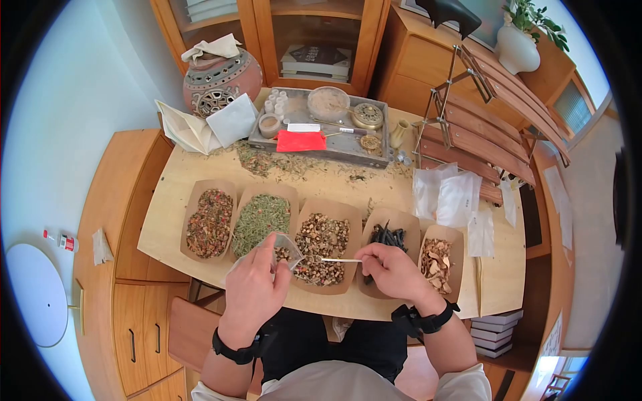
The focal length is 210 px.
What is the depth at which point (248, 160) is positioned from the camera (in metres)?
0.448

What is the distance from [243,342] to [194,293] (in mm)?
1038

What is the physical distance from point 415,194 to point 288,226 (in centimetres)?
26.8

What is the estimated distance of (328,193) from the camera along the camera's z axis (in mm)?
425

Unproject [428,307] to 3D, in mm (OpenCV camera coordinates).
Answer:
(161, 156, 232)

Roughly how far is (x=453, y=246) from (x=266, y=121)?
1.699 ft

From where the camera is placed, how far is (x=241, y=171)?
1.435ft

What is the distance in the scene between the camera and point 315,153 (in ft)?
1.435

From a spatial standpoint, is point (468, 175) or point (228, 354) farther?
point (468, 175)

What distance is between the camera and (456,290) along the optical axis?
32.7 centimetres

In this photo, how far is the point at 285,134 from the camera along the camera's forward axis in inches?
16.55

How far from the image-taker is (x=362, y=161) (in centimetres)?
43.2

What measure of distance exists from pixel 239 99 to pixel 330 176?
0.873 ft

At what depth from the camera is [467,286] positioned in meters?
0.351

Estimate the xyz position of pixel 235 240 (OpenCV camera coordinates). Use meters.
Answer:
(-0.149, 0.078, 0.361)

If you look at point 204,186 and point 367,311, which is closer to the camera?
point 367,311

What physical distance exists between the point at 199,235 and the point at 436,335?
466mm

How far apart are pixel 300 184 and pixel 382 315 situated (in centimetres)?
32.0

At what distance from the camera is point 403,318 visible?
275 millimetres

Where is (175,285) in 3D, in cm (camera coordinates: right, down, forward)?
(-72.1, 44.8, 81.1)
